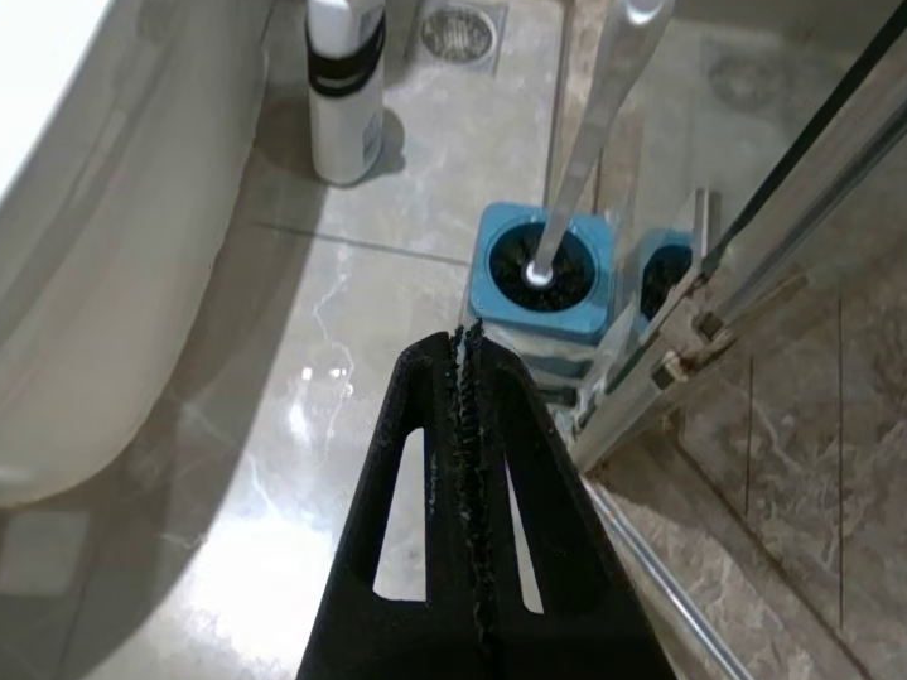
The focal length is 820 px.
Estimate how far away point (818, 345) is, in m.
0.730
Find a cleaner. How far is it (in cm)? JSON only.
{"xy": [336, 162], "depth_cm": 77.0}
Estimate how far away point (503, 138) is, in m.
0.828
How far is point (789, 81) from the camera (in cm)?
80.0
